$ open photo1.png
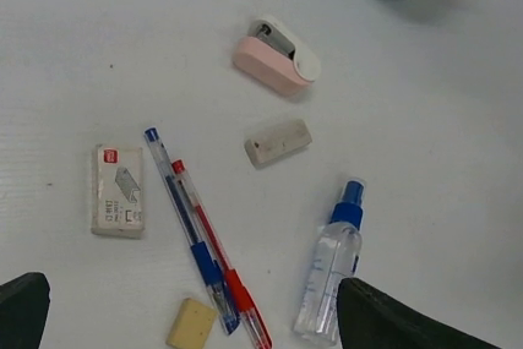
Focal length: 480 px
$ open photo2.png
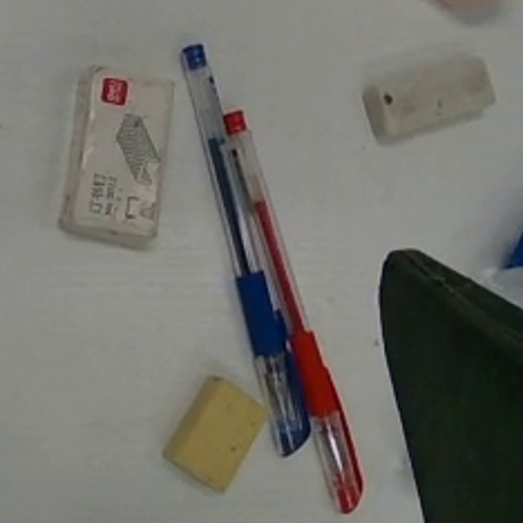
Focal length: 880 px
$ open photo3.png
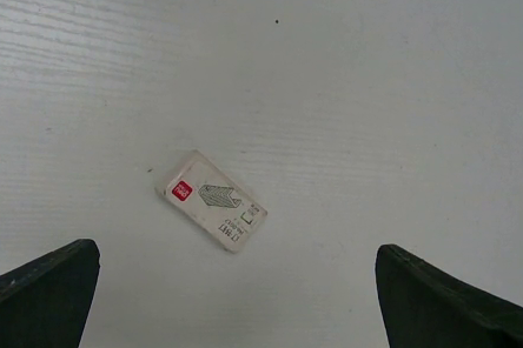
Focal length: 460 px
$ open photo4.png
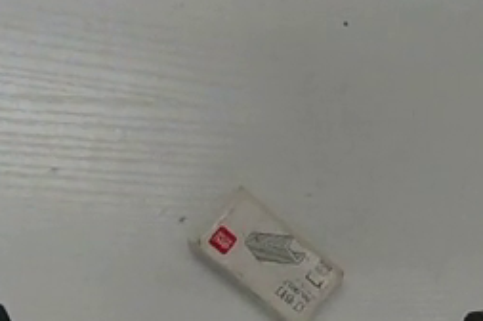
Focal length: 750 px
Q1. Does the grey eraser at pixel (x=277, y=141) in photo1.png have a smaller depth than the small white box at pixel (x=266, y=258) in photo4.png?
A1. No

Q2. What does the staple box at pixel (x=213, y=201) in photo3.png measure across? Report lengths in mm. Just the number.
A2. 29

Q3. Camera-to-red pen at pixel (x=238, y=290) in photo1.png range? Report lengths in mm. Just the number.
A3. 329

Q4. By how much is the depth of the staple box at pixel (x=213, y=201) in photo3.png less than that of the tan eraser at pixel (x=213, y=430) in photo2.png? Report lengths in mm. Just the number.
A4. 48

